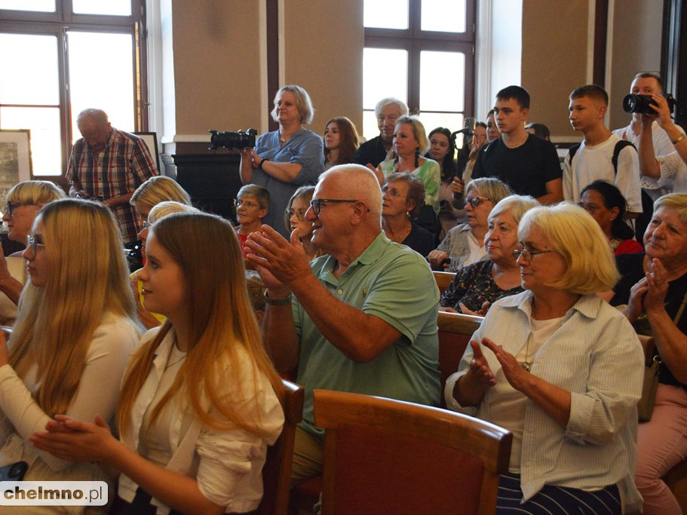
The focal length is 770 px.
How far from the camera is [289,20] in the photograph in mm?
6074

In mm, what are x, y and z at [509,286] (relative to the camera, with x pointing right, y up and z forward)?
(587, -104, 2727)

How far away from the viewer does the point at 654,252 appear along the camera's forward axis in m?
2.36

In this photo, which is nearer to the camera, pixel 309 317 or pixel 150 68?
pixel 309 317

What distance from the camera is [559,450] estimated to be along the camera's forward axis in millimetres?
1731

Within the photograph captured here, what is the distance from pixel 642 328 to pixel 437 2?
17.8 feet

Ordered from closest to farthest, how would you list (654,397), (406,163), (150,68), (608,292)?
1. (654,397)
2. (608,292)
3. (406,163)
4. (150,68)

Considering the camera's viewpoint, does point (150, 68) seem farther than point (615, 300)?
Yes

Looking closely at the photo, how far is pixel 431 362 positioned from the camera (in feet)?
6.74

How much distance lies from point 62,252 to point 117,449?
1.71 ft

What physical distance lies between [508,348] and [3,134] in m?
4.49

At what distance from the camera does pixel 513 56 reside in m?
6.80

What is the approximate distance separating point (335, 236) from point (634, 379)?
84 centimetres

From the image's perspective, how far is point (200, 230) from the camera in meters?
1.58

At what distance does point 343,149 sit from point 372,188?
2.63 m

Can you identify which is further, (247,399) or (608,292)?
(608,292)

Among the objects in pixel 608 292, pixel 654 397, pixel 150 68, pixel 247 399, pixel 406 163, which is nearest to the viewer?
pixel 247 399

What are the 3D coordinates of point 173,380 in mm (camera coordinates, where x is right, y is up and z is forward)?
(-343, -248, 1557)

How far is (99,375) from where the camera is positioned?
1.65 meters

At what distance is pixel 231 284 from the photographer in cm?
158

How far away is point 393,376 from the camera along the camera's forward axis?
197 centimetres

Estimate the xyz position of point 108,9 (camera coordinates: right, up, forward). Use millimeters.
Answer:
(-1903, 2014, 6253)

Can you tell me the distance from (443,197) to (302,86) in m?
1.79
